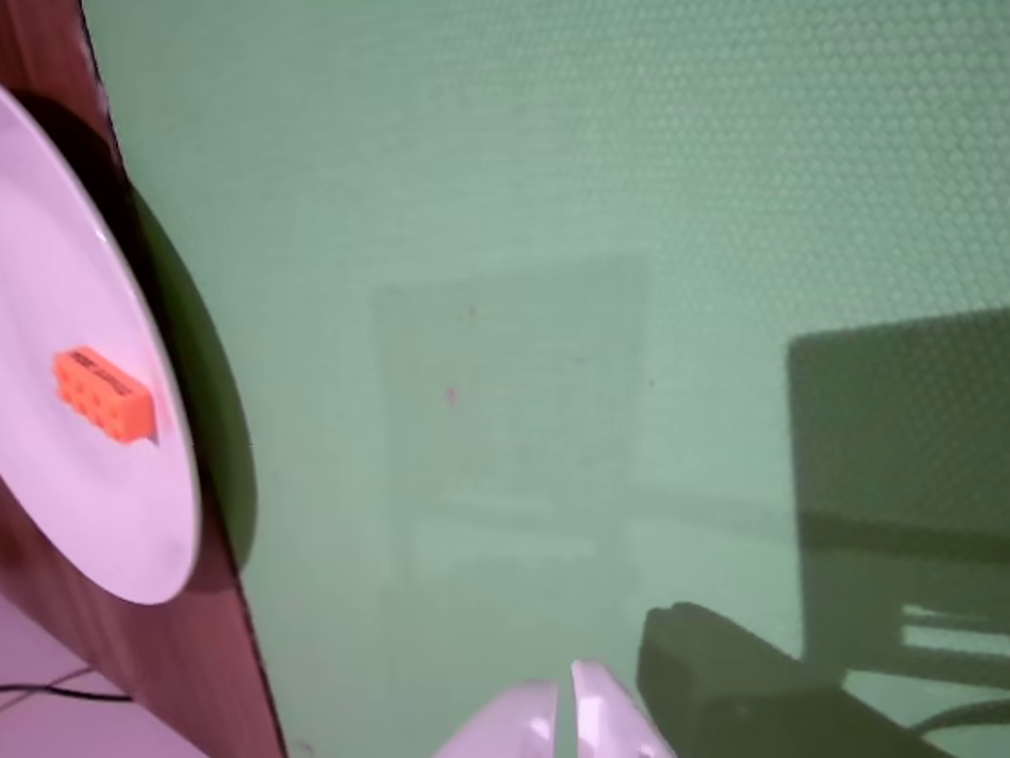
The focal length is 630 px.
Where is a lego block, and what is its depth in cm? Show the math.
Location: (104, 393)
Edges: (55, 361), (155, 430)
Size in pixels = √((155 - 55)² + (430 - 361)²) = 121 px
Physical size ≈ 3.9 cm
Depth = focal length · physical size / size in pixels = 630 · 3.9 / 121 = 20.3 cm
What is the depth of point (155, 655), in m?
0.335
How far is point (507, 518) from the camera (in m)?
0.142
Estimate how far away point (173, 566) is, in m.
0.215
